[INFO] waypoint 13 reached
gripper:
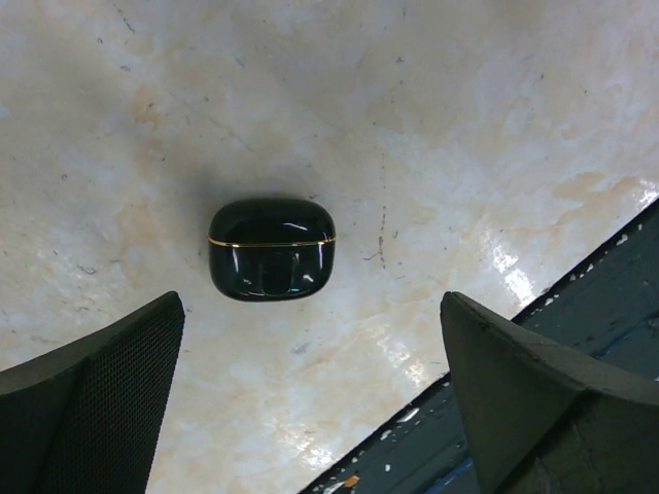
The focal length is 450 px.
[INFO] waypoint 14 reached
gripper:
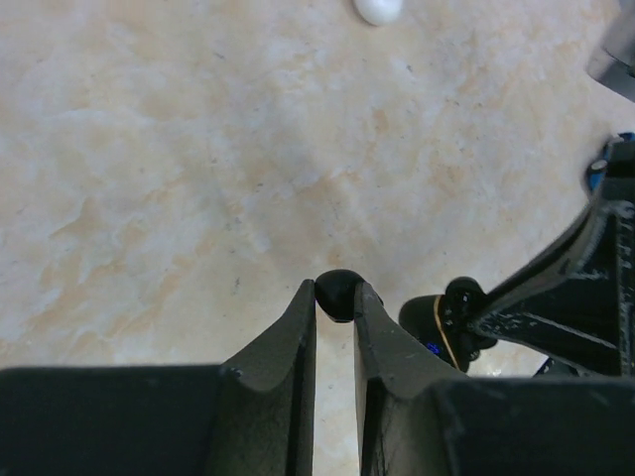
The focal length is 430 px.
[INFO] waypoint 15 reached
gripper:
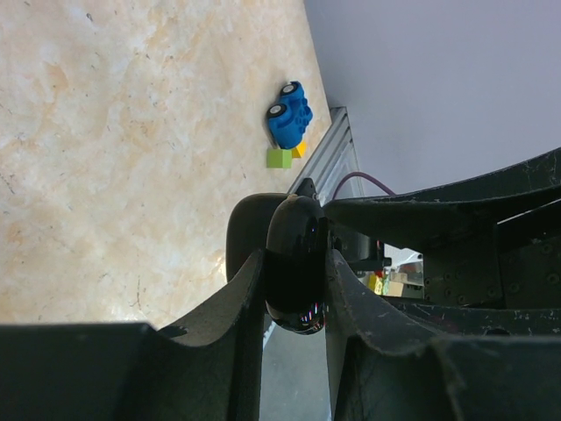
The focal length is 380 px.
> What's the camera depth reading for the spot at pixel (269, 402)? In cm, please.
55.7 cm.
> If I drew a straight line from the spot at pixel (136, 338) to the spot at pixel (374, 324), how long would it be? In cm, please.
Straight line: 5.5 cm.
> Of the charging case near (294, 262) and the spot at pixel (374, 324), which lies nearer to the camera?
That would be the spot at pixel (374, 324).
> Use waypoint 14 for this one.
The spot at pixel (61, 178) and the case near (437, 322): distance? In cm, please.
Around 21.4 cm, point to point.
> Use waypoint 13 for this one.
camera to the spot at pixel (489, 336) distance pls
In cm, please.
Its depth is about 11.0 cm.
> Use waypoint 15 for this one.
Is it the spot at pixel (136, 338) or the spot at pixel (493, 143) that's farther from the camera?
That's the spot at pixel (493, 143).
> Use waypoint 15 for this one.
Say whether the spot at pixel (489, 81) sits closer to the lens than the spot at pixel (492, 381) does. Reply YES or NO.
NO
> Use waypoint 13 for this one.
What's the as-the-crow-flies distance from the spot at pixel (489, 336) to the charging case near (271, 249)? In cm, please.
Around 9.5 cm.
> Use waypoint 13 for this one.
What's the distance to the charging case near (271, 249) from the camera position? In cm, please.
That's 17.8 cm.
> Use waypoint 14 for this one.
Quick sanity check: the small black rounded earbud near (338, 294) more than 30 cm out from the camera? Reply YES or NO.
NO
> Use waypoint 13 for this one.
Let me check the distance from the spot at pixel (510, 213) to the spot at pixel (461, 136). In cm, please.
It's about 5.2 cm.
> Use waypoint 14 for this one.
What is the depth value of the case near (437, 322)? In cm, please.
23.1 cm, roughly.
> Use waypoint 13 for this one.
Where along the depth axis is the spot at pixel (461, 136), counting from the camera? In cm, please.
About 20.8 cm.
